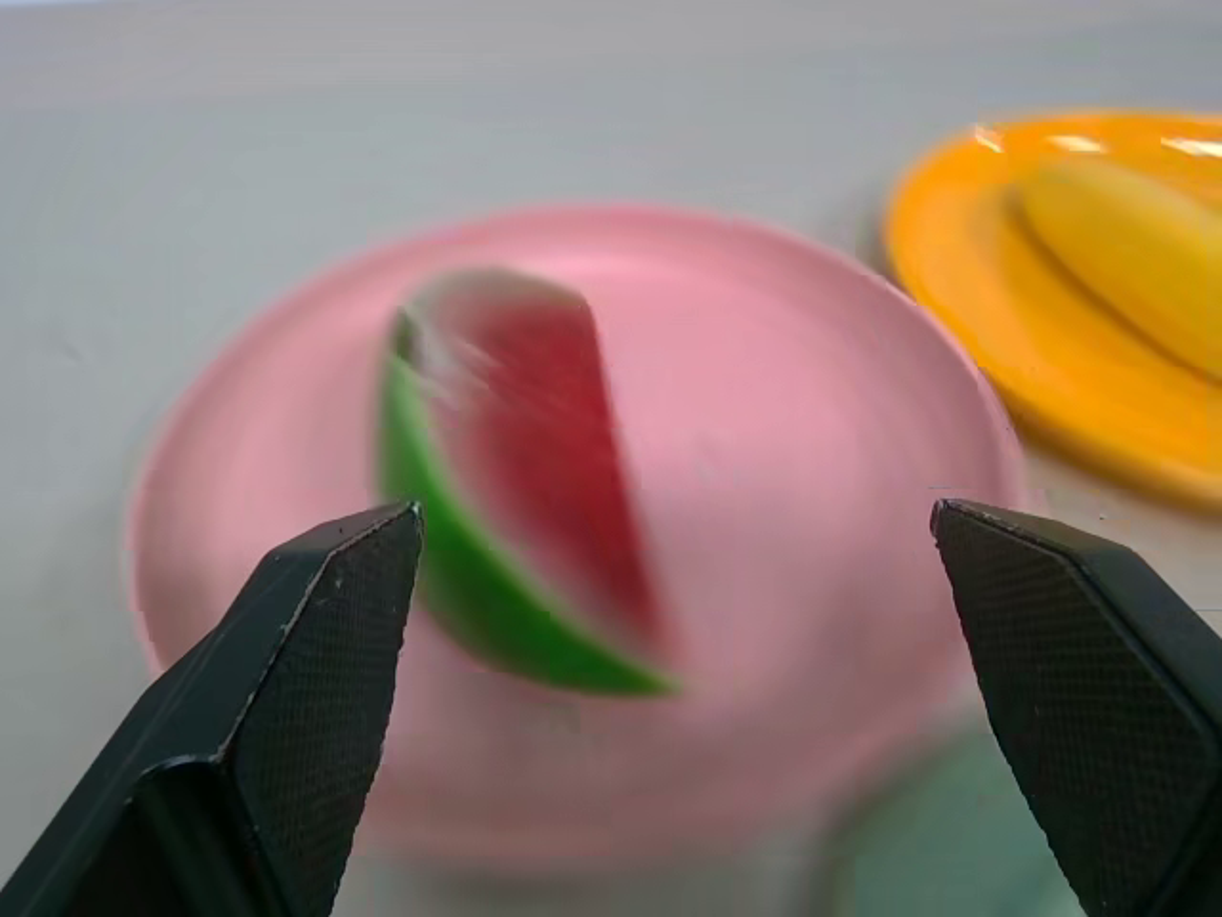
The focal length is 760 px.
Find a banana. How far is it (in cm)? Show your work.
Location: (1138, 239)
Opposite edges: (1105, 301), (1187, 195)
Size in pixels = sqrt((1187 - 1105)^2 + (301 - 195)^2) = 134 px
Physical size ≈ 3.9 cm
Distance from the camera = focal length * physical size / size in pixels = 760 * 3.9 / 134 = 22.1 cm
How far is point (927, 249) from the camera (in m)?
0.251
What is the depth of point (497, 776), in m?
0.137
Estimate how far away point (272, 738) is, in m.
0.063
